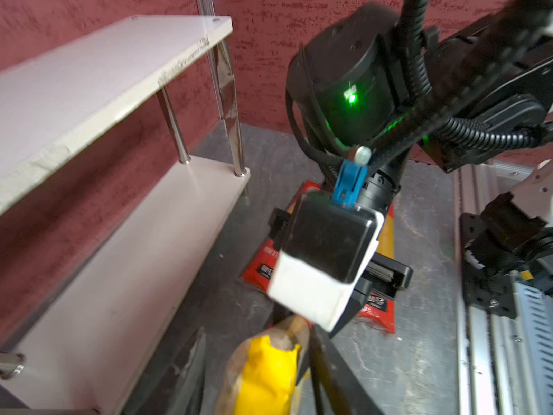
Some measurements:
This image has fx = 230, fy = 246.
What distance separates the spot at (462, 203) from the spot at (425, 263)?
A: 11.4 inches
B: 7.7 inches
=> B: 7.7 inches
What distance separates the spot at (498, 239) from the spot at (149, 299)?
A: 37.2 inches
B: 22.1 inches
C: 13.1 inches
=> B: 22.1 inches
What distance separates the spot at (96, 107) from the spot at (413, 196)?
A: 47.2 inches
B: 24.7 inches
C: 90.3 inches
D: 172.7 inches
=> B: 24.7 inches
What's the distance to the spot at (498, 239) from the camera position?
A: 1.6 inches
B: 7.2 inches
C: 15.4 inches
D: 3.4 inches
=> C: 15.4 inches
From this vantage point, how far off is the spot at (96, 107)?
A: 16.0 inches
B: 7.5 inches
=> B: 7.5 inches
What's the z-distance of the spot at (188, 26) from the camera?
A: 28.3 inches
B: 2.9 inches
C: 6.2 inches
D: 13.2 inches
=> D: 13.2 inches
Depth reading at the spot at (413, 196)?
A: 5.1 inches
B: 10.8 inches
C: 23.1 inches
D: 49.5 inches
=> C: 23.1 inches
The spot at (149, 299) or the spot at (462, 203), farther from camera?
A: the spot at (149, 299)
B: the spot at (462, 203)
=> B: the spot at (462, 203)
